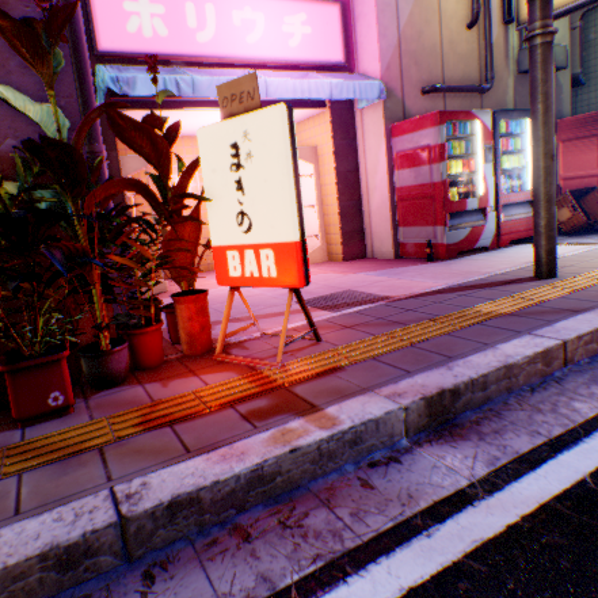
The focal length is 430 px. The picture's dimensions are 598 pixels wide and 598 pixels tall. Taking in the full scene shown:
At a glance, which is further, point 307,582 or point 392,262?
point 392,262

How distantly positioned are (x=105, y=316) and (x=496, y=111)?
6413 mm

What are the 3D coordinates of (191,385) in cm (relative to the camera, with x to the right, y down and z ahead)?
(-69, 54, 272)

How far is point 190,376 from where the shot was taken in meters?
2.88

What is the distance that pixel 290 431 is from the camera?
2089 millimetres

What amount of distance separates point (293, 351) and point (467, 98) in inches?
258

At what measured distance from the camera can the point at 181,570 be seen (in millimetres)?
1584

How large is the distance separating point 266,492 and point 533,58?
4.62 metres

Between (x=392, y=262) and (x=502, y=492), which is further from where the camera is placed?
(x=392, y=262)

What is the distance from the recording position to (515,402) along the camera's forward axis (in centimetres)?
263

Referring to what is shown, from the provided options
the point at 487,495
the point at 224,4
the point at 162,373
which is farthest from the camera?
the point at 224,4

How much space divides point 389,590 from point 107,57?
19.1ft

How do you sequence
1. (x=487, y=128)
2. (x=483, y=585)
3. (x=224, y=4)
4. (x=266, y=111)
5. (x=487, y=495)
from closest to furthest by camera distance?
(x=483, y=585) → (x=487, y=495) → (x=266, y=111) → (x=224, y=4) → (x=487, y=128)

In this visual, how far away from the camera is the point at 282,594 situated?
4.91 feet

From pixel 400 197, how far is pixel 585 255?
8.13 ft

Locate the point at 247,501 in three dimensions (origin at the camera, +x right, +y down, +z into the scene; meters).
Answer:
(-0.22, 0.83, 1.85)

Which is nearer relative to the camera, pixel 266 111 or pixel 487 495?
pixel 487 495

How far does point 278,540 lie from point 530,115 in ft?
14.9

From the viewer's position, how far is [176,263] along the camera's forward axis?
341cm

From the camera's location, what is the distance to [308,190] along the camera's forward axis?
7688 mm

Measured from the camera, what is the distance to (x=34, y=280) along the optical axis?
2.31 meters

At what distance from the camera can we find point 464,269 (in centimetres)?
572

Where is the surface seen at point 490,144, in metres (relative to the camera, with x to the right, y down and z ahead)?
(2.80, -2.32, 6.63)
